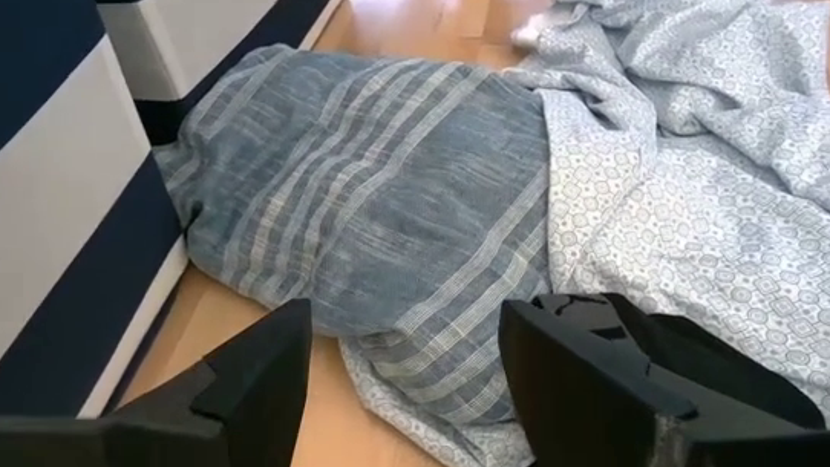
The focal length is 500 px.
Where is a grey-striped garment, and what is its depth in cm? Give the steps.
Pixel: (357, 166)
Endpoints: (316, 327), (514, 85)
Span in the image = sqrt((514 - 316)^2 + (327 - 85)^2) = 313 px
True span: about 17.3 cm
Depth = focal length * true span / span in the image = 500 * 17.3 / 313 = 27.6 cm
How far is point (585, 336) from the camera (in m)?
0.082
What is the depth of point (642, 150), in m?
0.251
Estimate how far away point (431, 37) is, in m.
0.483
